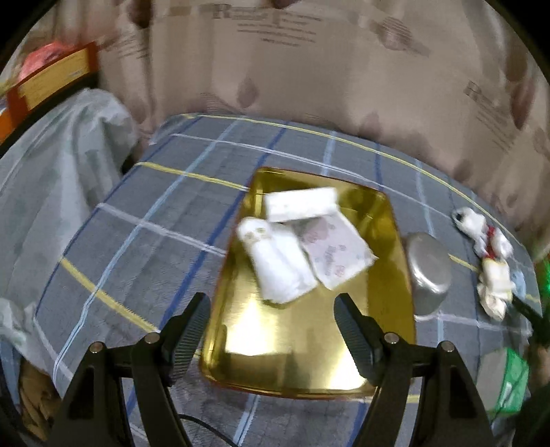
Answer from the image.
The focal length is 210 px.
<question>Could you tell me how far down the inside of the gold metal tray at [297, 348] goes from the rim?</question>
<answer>43 millimetres.</answer>
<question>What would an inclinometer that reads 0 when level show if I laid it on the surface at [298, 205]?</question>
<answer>32 deg.</answer>
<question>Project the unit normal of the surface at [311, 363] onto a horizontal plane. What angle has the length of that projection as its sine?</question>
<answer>1 deg.</answer>
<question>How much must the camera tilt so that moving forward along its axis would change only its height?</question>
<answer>39 deg.</answer>
